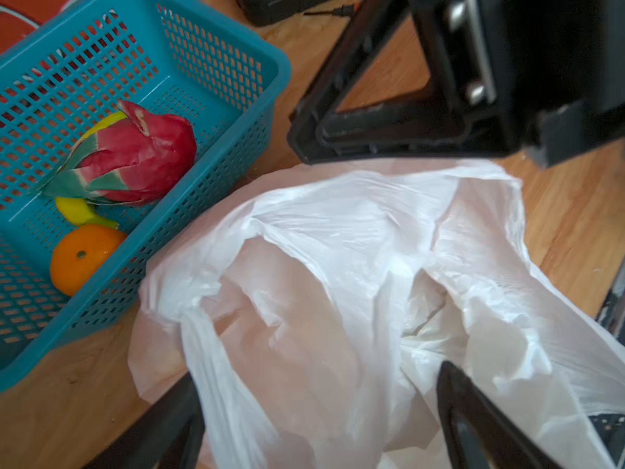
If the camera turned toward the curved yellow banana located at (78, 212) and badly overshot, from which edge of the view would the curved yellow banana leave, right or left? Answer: right
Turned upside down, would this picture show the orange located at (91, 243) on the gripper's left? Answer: no
